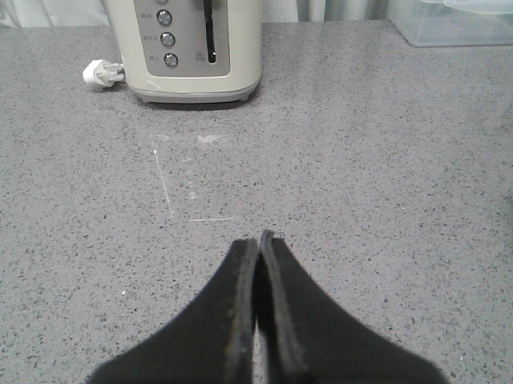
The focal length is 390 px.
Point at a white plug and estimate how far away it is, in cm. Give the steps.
Pixel: (99, 74)
Endpoints: (103, 59), (103, 87)
Span in pixels = 87 - 59 = 28 px
Physical span ≈ 3.2 cm
Distance = focal length × physical span / span in pixels = 390 × 3.2 / 28 = 44.6 cm
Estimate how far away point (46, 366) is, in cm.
23.5
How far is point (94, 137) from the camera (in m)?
0.41
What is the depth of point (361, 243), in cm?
30.2
